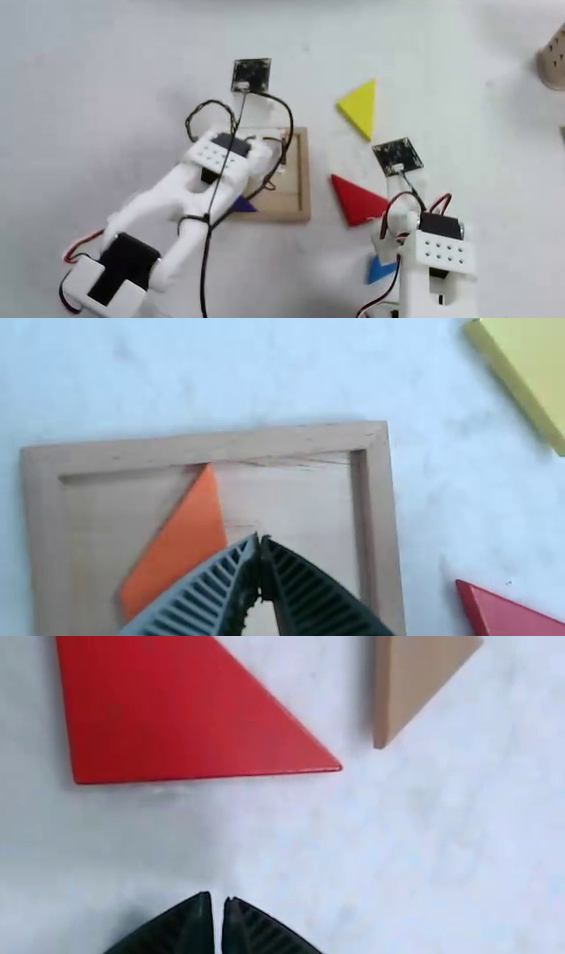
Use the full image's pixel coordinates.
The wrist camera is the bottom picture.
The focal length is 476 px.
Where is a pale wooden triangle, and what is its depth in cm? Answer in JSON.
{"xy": [416, 658], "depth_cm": 11.2}
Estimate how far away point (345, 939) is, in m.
0.138
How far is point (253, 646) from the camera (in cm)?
11.8
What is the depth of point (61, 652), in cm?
10.8
